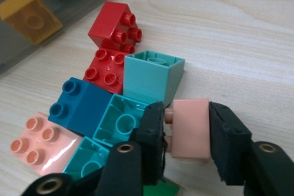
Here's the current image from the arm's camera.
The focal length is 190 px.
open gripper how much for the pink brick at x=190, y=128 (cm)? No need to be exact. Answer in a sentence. From the image, the width of the pink brick at x=190, y=128 is estimated at 2 cm.
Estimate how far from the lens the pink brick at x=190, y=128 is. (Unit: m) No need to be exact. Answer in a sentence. Relative to the camera, the pink brick at x=190, y=128 sits at a depth of 0.10 m.
